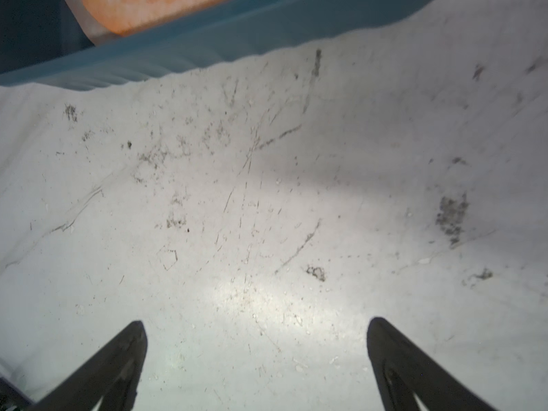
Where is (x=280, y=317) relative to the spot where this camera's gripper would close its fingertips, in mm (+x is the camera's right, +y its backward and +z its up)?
(12, -82, -30)

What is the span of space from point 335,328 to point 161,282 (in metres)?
0.16

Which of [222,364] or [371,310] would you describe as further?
[222,364]

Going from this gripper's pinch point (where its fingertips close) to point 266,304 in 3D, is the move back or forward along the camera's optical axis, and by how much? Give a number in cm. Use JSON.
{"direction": "forward", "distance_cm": 8.5}

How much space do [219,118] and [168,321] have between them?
18.4 centimetres

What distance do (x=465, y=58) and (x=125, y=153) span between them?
0.26 meters

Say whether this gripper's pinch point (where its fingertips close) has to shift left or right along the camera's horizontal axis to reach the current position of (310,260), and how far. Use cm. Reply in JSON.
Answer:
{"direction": "right", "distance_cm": 3.2}

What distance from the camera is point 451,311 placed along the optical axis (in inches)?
5.58

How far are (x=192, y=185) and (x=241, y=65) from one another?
0.316 feet

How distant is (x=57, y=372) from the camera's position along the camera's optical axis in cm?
29.6

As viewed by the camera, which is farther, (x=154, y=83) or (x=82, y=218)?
(x=82, y=218)

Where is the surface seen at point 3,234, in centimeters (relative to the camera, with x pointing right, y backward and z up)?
(-40.9, -31.3, -4.1)

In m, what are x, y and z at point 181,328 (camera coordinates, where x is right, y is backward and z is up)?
(-0.089, -0.213, -0.108)

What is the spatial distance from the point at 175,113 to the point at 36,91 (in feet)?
0.72

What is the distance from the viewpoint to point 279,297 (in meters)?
0.18

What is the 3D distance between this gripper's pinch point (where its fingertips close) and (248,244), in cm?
8.9

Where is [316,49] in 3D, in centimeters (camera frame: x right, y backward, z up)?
(2.7, -15.1, 9.5)

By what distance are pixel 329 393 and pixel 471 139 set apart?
175 millimetres

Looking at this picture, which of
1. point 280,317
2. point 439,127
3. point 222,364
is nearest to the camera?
point 439,127

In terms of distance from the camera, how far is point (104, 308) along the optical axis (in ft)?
0.82

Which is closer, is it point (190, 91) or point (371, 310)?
point (371, 310)

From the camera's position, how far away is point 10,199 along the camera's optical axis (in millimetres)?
297

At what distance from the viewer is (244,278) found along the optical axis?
18.5 centimetres

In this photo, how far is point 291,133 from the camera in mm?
162

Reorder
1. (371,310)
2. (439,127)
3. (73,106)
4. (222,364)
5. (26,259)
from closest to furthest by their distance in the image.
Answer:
(439,127)
(371,310)
(222,364)
(73,106)
(26,259)

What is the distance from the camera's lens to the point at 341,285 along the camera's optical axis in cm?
16.1

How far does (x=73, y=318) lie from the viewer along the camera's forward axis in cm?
27.2
